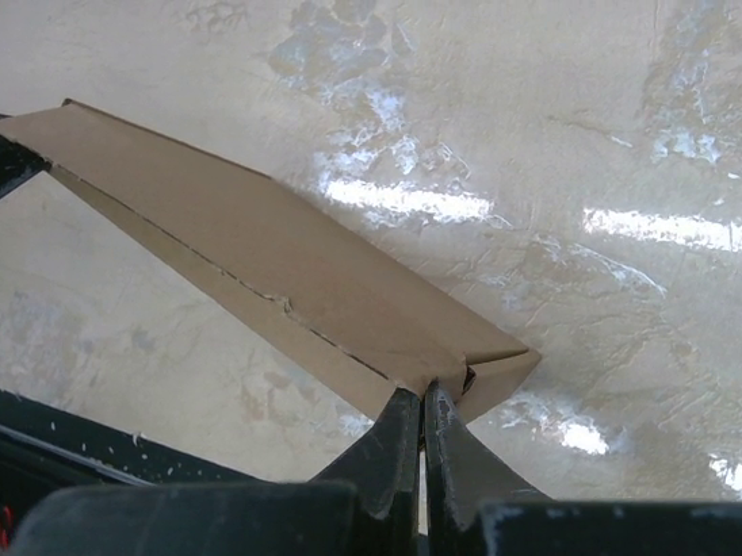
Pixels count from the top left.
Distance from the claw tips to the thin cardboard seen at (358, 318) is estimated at 1.7 inches.
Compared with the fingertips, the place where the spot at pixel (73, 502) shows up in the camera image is lower.
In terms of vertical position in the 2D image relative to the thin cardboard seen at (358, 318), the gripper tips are further down.
